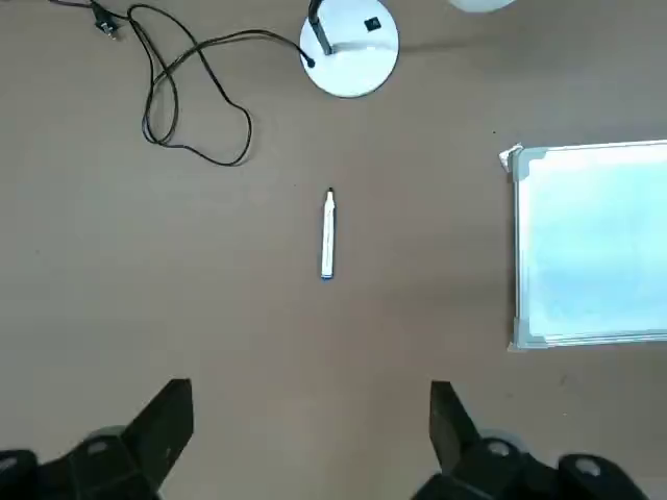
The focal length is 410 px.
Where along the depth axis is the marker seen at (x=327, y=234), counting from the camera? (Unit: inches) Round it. approximately 24 in
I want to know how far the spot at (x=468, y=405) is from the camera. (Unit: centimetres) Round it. approximately 63 cm
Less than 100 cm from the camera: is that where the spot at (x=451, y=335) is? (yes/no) yes
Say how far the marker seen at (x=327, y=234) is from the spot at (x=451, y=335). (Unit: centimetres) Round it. approximately 24 cm
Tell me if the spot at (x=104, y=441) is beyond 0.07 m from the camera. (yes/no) yes
